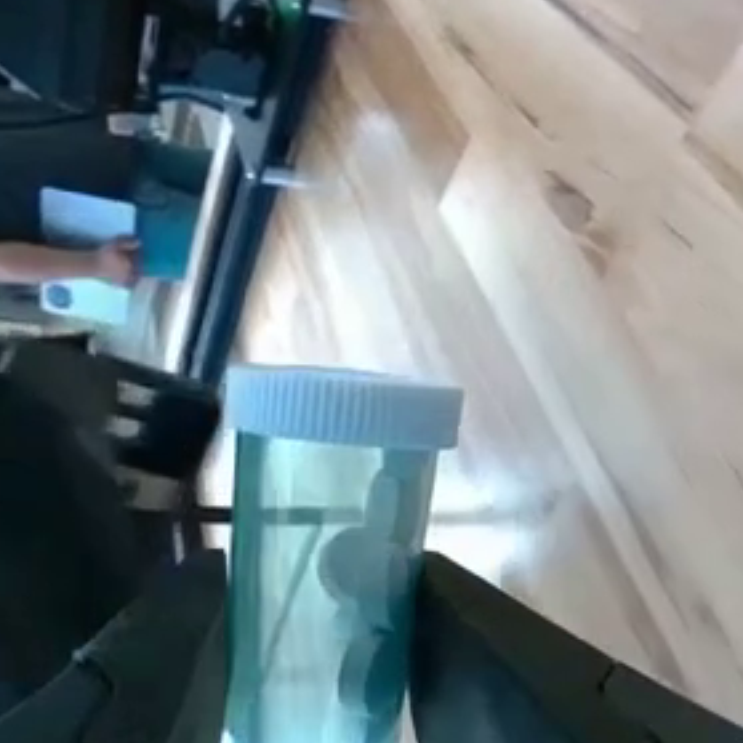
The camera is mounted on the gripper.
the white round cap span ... 2.5cm.
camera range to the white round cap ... 8.7cm.
